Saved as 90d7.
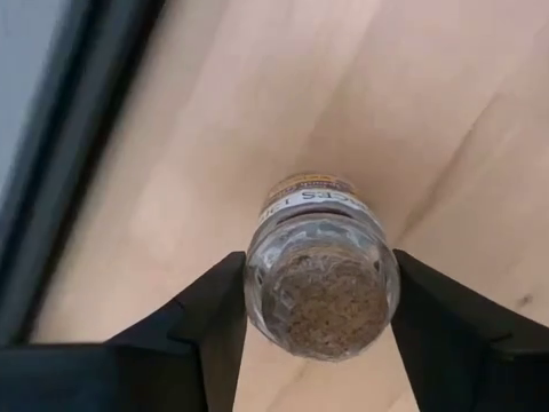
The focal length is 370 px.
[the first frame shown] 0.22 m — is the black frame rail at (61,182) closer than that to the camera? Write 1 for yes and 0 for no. 1
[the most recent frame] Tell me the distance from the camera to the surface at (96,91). 0.114 m
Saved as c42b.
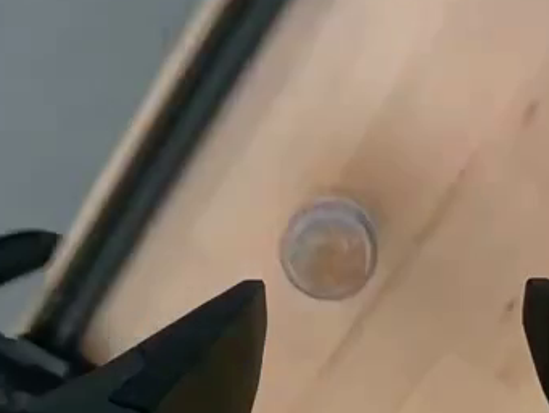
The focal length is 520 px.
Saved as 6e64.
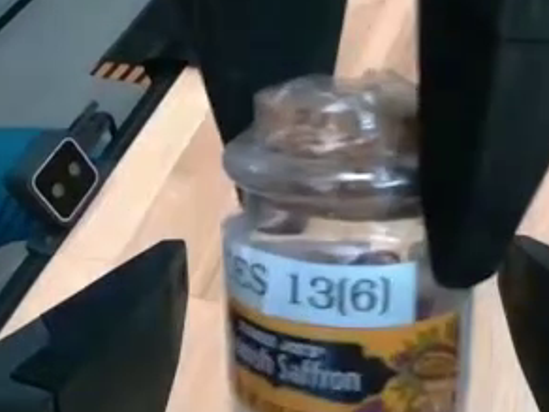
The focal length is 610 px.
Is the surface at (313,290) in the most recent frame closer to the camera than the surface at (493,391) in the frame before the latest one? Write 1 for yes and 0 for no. 1
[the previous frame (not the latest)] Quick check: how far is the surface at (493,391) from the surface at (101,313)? 0.203 m
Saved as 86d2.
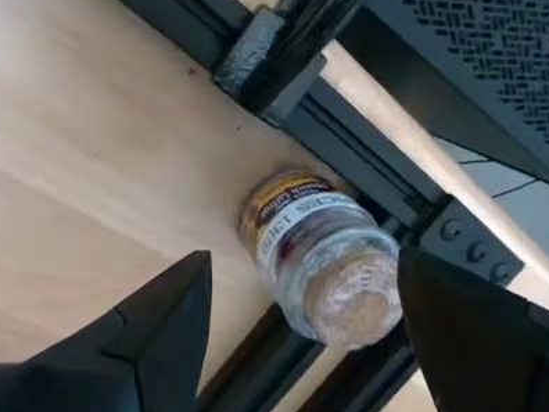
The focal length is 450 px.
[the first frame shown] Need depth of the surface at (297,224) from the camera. 0.088 m
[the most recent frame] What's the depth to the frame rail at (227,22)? 0.120 m
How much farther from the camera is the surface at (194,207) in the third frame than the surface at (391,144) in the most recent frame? 0.234 m
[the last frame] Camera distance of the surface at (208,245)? 0.172 m
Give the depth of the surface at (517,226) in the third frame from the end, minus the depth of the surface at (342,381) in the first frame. 0.085 m
